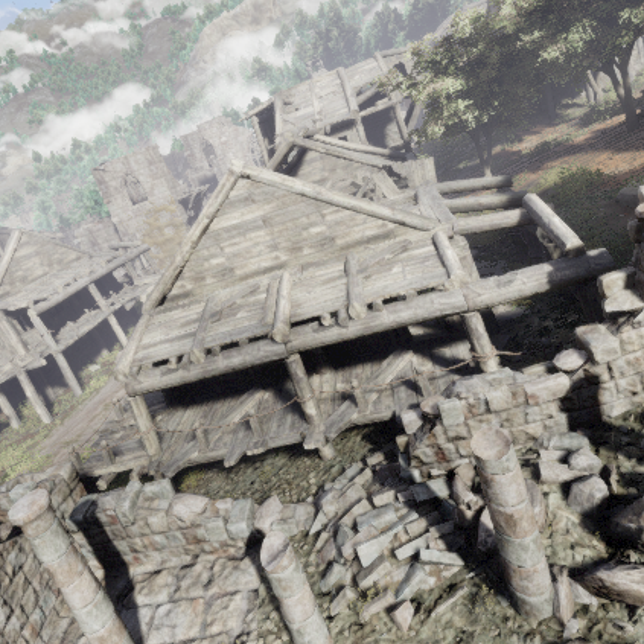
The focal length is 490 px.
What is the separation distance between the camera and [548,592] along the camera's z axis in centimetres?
730

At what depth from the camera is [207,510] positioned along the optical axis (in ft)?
36.7

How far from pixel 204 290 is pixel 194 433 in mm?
4008

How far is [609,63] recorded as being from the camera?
19.4m

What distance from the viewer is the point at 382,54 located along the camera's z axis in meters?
30.2

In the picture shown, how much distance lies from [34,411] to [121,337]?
6.07m

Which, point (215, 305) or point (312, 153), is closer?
point (215, 305)

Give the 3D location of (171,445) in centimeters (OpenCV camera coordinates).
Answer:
(-419, 332, 1349)

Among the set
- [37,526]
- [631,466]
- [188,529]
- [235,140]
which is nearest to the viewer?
[37,526]

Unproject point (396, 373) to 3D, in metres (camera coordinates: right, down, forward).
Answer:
(1.85, 1.25, 12.89)

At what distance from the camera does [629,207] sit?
49.0ft

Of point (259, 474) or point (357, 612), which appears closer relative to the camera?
point (357, 612)

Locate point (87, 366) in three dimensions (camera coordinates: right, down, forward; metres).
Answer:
(-13.90, 2.52, 28.07)

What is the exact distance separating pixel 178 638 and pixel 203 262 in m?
8.59

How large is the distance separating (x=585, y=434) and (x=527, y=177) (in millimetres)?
15769

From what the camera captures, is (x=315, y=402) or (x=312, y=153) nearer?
(x=315, y=402)

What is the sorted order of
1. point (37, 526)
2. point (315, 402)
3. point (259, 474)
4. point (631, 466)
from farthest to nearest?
point (259, 474), point (315, 402), point (631, 466), point (37, 526)

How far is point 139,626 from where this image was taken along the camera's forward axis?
10047 millimetres

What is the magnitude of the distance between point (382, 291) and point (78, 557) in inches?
304

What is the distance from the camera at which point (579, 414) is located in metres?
9.32

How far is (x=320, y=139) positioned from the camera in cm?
2482

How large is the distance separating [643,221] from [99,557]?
1293 cm

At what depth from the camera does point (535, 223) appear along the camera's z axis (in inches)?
486
